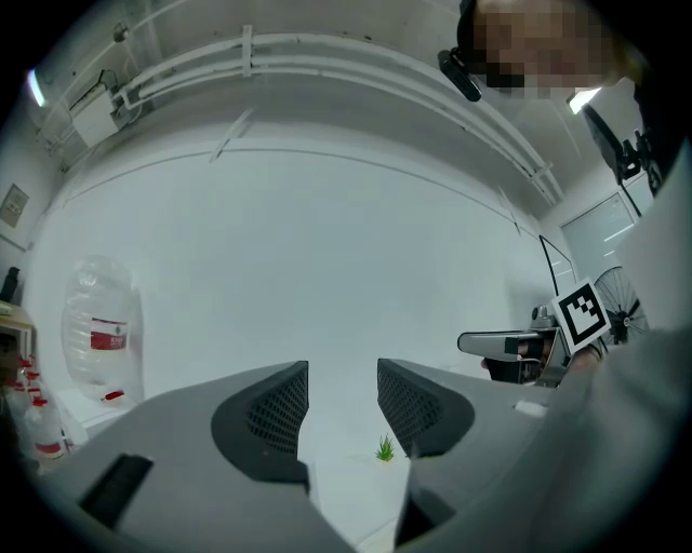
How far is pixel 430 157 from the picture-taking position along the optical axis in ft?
3.79

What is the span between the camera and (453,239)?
808 mm

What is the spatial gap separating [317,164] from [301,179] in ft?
0.52

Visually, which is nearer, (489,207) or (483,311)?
(483,311)

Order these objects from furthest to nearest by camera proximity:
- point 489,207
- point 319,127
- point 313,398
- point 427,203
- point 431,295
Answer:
point 489,207 → point 319,127 → point 427,203 → point 431,295 → point 313,398

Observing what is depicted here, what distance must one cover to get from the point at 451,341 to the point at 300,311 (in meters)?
0.64

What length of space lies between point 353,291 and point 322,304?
0.12 meters

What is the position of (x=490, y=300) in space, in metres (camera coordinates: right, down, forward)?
(0.816, 0.137, 0.736)

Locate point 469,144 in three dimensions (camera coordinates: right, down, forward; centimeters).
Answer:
(159.0, -169.3, 143.1)

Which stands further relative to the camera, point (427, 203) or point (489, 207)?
point (489, 207)

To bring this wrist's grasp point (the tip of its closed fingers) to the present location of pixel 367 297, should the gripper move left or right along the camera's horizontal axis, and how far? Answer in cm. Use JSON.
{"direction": "right", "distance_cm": 7.4}

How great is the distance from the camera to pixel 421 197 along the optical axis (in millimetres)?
865

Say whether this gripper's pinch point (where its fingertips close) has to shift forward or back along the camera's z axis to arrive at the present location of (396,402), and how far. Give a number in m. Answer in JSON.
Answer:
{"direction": "back", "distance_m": 0.022}

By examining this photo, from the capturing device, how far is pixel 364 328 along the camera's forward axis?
558 millimetres

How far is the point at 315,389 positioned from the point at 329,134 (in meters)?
1.49

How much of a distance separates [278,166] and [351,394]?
1070mm

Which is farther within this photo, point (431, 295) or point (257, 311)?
point (431, 295)

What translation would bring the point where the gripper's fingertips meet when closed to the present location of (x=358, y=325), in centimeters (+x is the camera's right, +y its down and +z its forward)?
(3.9, 12.0, 44.8)

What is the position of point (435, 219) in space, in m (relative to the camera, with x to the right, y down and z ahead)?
(0.507, -0.320, 0.825)

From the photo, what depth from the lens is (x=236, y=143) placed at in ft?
2.42

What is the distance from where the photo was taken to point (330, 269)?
605mm

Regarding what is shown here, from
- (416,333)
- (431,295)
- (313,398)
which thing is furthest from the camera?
(431,295)

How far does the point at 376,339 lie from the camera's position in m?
0.55

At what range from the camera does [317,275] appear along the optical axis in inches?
23.08

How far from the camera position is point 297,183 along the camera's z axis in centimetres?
71.2

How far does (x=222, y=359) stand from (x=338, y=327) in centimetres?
41.0

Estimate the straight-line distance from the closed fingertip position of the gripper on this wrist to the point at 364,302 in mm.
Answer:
486
